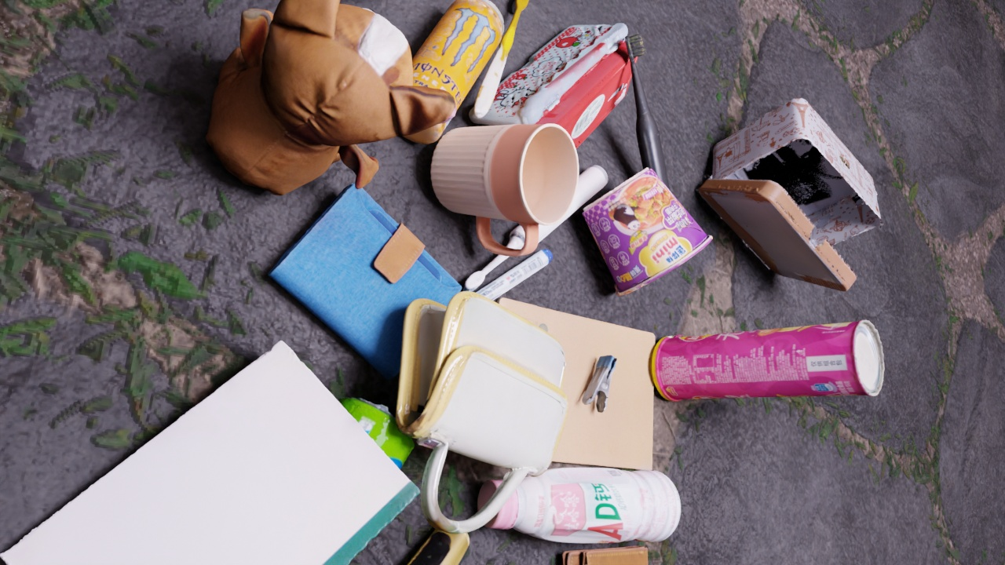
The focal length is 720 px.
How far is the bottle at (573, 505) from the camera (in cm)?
65.8
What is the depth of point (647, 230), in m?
0.691
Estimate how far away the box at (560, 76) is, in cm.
73.3
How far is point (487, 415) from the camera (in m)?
0.538
